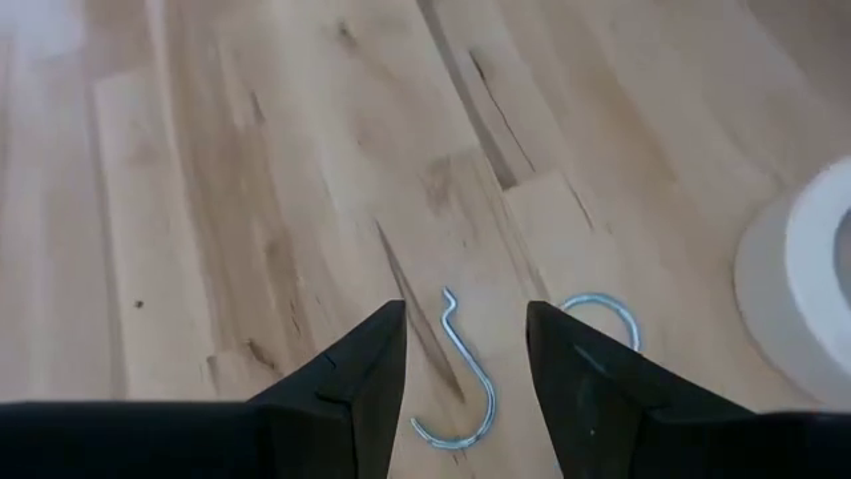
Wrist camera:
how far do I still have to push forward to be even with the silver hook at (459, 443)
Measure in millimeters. about 56 mm
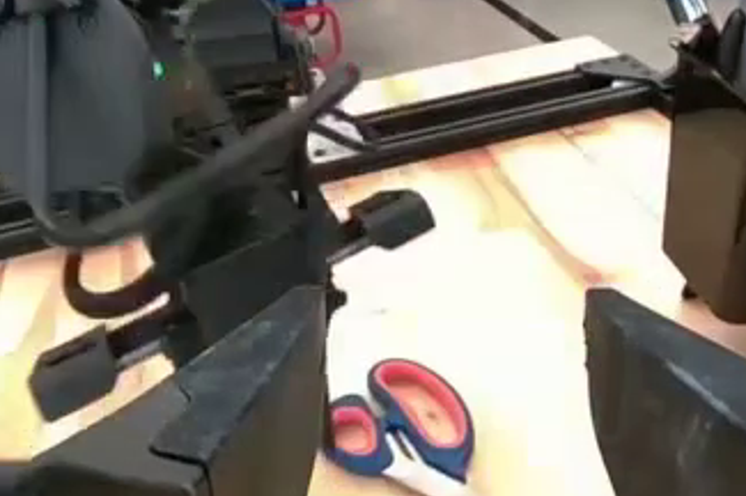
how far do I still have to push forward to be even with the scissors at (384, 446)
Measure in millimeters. about 225 mm
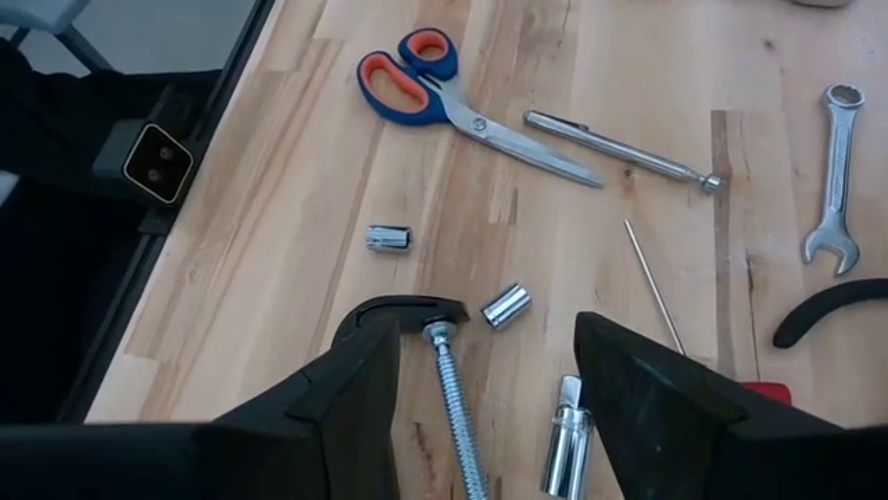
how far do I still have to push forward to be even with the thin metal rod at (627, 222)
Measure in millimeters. about 166 mm
